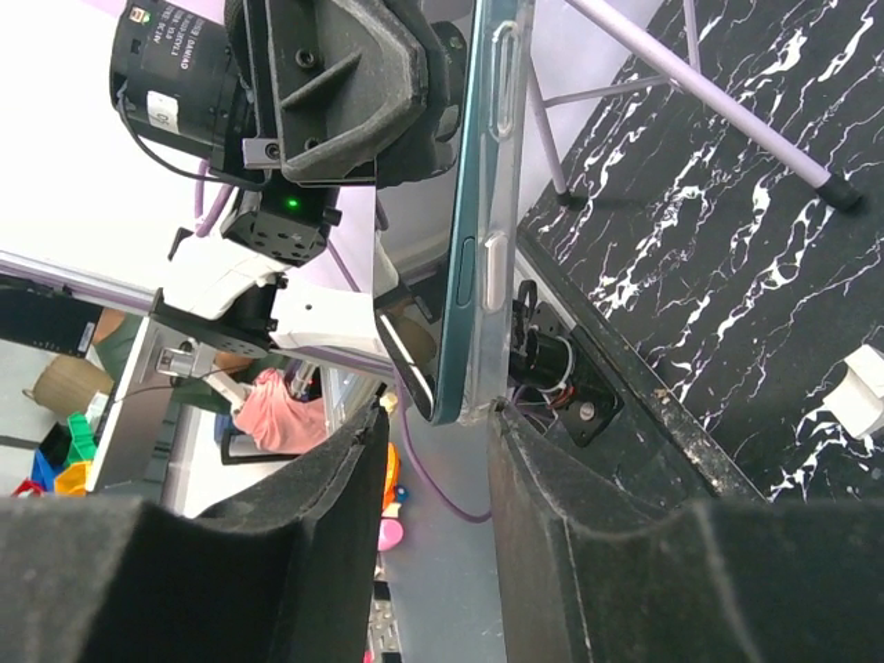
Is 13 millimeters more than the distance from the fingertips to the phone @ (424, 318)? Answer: No
